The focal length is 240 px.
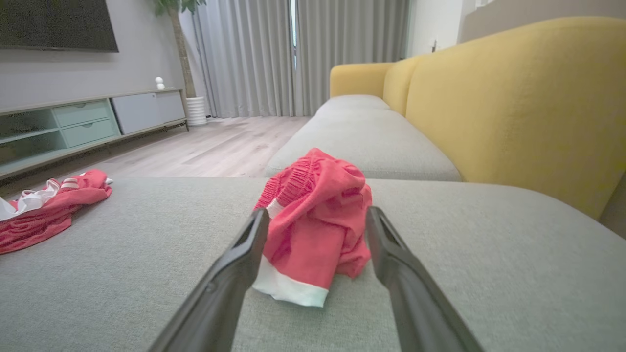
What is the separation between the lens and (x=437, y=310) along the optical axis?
0.197 ft

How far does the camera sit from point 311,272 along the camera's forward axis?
7.99 inches

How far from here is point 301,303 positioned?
195mm

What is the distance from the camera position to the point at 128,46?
97.03 inches

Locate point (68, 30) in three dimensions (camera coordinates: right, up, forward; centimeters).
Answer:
(-198.7, 134.0, 181.4)

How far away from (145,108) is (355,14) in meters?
2.79

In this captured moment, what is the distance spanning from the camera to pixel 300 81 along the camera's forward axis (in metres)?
3.55

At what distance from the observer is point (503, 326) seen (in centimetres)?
19.3

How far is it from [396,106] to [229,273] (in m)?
1.85

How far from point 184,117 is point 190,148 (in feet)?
3.17

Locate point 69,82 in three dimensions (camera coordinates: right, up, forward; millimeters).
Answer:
(-2079, 966, 1944)

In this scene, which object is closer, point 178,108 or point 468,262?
point 468,262

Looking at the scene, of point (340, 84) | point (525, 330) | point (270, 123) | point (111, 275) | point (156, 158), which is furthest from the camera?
point (270, 123)

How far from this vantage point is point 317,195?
206mm

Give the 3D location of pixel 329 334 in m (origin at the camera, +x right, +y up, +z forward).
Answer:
(0.013, -0.113, 0.194)

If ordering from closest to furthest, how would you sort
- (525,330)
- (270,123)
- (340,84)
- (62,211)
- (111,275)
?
1. (525,330)
2. (111,275)
3. (62,211)
4. (340,84)
5. (270,123)

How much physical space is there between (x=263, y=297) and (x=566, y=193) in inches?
27.91

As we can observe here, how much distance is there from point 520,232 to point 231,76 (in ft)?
13.58

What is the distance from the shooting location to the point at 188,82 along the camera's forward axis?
312.1cm

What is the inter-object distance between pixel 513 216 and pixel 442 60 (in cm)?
86.5

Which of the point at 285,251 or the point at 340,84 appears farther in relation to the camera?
the point at 340,84

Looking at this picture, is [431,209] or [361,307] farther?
[431,209]

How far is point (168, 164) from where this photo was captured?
6.104 feet
